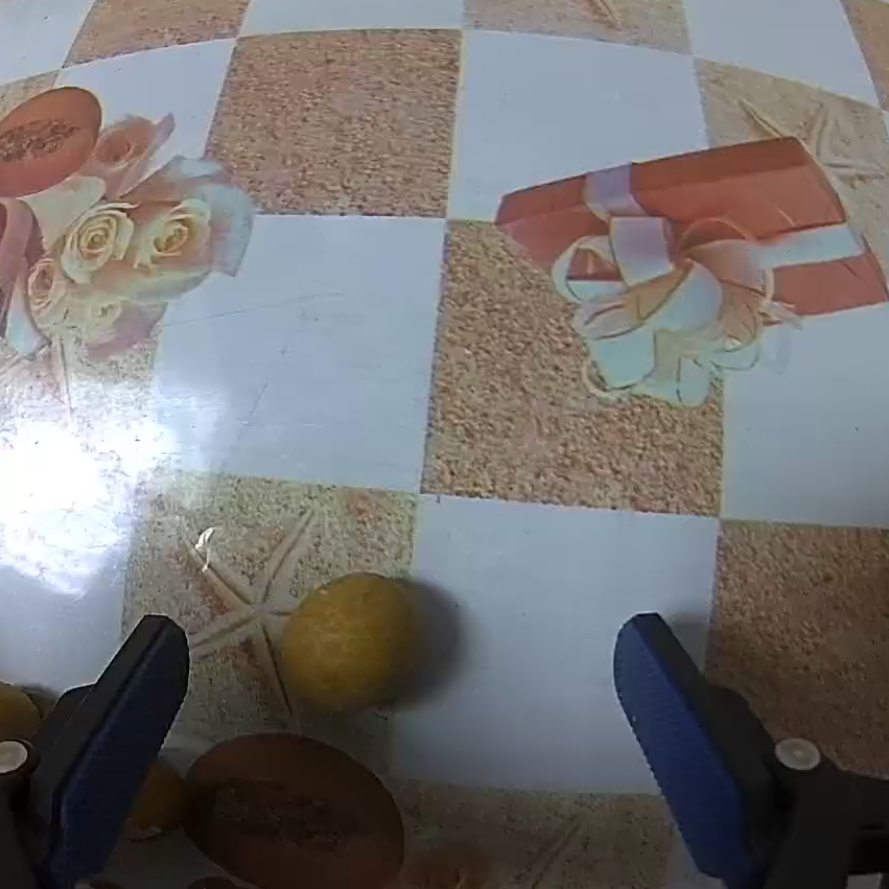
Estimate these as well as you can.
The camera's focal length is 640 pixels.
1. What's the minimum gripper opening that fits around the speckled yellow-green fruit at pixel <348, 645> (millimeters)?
25 millimeters.
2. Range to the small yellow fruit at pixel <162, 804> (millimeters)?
117 millimeters.
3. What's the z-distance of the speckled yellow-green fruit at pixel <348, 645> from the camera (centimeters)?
11 centimeters.
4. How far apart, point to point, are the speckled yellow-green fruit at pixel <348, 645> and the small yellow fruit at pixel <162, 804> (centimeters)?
6 centimeters.
